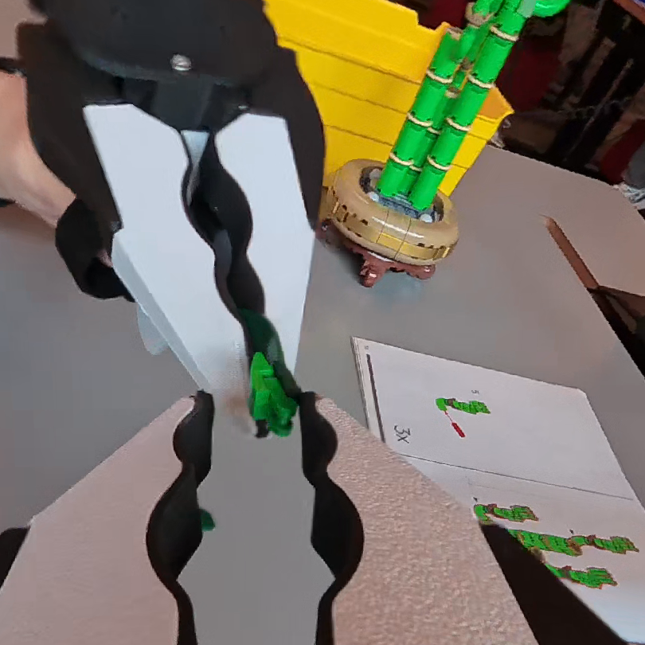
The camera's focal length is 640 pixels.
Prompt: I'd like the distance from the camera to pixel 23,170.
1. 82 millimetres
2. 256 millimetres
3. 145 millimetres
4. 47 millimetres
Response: 2

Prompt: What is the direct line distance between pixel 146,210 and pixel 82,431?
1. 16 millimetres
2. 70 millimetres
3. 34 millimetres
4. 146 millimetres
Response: 4

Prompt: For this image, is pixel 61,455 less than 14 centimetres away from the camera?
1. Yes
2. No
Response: 2

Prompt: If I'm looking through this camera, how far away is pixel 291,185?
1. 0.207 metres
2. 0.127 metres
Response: 1

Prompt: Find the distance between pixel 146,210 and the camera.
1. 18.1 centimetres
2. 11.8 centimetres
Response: 1

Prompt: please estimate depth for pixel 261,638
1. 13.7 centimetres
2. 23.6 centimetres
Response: 2

